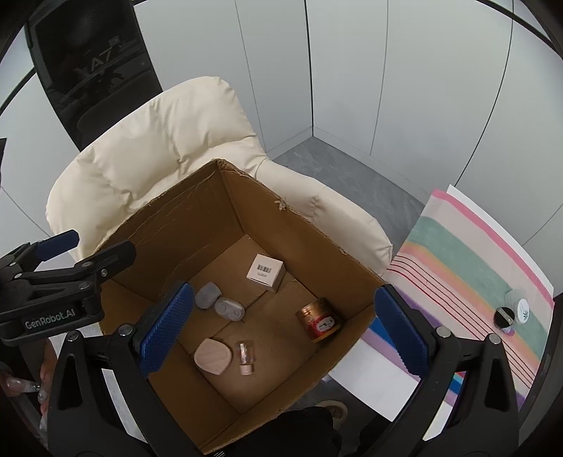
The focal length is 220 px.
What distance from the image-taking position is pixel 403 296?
31.7 cm

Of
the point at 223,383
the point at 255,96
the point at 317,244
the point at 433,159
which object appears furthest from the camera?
the point at 255,96

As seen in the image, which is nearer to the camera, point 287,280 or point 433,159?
point 287,280

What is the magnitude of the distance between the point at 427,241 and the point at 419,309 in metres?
0.141

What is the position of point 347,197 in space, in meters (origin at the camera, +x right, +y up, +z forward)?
(0.311, 0.146, 0.985)

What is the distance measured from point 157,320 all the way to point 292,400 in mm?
139

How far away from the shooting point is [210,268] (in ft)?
1.400

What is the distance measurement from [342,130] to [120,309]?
1169mm

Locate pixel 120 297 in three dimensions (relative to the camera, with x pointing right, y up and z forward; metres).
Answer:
(-0.250, -0.110, 0.258)

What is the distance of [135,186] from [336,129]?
1.031m

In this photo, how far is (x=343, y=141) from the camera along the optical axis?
1099mm

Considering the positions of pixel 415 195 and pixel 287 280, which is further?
pixel 415 195

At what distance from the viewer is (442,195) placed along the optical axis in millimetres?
418

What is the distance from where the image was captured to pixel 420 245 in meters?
0.361

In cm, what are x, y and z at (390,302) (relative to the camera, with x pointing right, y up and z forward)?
(5.1, -3.5, 9.0)

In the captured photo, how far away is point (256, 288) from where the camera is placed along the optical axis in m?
0.393

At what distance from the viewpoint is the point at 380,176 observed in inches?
40.52

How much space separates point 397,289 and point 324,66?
101.6cm

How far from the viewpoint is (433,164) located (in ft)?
2.408

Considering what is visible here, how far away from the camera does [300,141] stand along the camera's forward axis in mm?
1226

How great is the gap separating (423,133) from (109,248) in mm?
980

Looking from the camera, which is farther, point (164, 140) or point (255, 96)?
point (255, 96)

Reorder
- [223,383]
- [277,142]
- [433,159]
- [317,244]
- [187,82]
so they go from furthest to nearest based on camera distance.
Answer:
1. [277,142]
2. [433,159]
3. [187,82]
4. [223,383]
5. [317,244]
